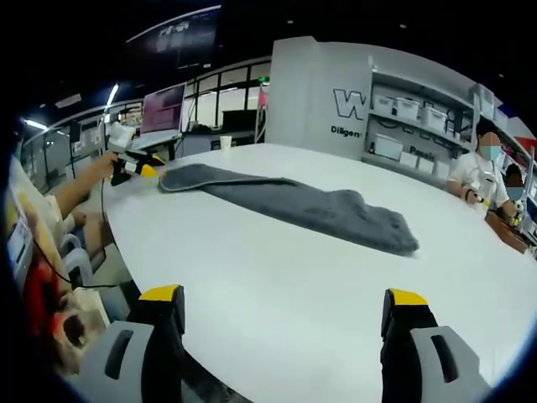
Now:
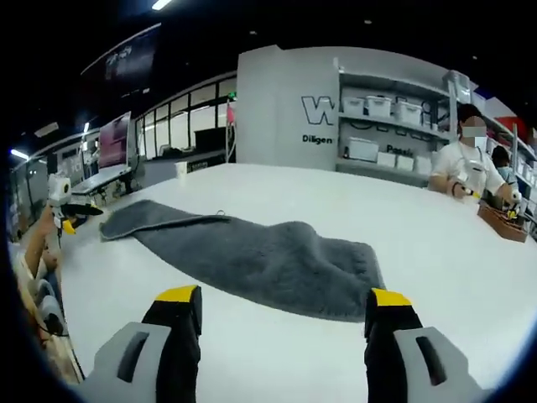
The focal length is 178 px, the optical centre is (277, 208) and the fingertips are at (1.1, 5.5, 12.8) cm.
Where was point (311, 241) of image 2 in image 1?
[363, 204]
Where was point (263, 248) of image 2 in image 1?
[328, 204]
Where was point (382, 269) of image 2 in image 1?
[411, 229]
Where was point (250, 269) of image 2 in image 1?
[323, 216]
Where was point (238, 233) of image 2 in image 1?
[305, 193]
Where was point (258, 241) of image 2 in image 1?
[323, 199]
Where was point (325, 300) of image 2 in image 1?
[379, 239]
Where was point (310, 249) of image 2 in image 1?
[364, 209]
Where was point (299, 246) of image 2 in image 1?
[355, 205]
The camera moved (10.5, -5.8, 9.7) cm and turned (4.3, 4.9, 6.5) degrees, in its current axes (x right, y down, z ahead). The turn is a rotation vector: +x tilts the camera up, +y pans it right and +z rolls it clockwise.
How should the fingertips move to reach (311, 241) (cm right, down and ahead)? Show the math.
Match in image 1: (363, 204)
Lens distortion: too large to triangulate
Depth by eye ~ 29.3 cm
Right of the camera = (x - centre x) * depth / focal length = (311 - 277) * 29.3 / 178 = 5.6 cm
Down from the camera = (y - centre y) * depth / focal length = (241 - 208) * 29.3 / 178 = 5.4 cm
Offset = (right, down, depth) - fingertips = (5.6, 5.4, 29.3) - (1.1, 5.5, 12.8) = (4.5, -0.1, 16.5) cm
Between the fingers? no
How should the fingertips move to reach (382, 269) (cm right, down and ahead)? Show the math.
Match in image 1: (411, 229)
Lens distortion: too large to triangulate
Depth by eye ~ 24.8 cm
Right of the camera ~ 17.5 cm
Down from the camera ~ 10.3 cm
Offset = (right, down, depth) - fingertips = (17.5, 10.3, 24.8) - (1.1, 5.5, 12.8) = (16.4, 4.8, 12.0) cm
Between the fingers? no
